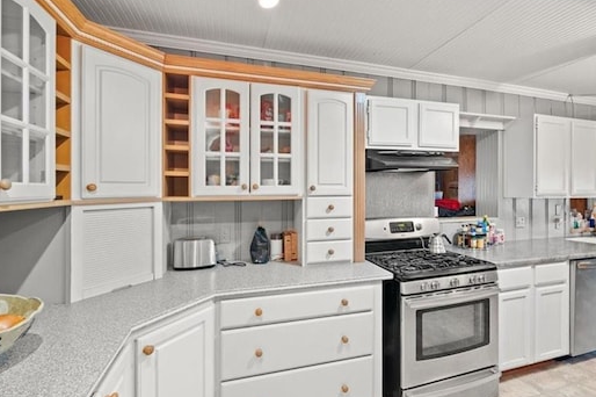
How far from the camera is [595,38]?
91.2 inches

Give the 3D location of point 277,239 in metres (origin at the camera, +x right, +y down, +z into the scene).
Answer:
(-0.14, 0.31, 2.57)

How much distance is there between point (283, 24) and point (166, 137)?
102cm

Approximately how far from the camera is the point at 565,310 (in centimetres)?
256

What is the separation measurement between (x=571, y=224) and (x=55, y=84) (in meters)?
4.54

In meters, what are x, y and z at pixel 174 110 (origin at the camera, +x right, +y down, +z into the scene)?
(-0.79, -0.57, 2.36)

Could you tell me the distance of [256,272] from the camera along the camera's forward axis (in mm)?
2213

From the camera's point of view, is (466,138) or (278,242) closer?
(278,242)

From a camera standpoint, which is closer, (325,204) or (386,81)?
(325,204)

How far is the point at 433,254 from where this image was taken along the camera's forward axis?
2.62m

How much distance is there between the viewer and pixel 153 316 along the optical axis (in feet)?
4.93

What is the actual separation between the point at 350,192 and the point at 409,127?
736mm

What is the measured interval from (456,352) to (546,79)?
106 inches

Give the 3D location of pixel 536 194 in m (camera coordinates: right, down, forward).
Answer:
(2.19, -0.04, 3.00)

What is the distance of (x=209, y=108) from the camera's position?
7.30 ft

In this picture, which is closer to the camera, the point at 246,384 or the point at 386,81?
the point at 246,384

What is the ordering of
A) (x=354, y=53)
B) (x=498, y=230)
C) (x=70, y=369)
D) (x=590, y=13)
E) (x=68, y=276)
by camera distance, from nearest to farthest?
(x=70, y=369) → (x=68, y=276) → (x=590, y=13) → (x=354, y=53) → (x=498, y=230)

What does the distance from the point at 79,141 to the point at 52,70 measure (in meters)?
0.33

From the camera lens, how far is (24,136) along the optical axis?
4.33ft

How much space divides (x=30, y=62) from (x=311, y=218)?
1.58m

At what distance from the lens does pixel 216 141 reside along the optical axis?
7.34ft

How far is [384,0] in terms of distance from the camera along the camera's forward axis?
6.41ft

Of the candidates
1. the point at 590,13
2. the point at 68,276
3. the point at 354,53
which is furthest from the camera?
the point at 354,53
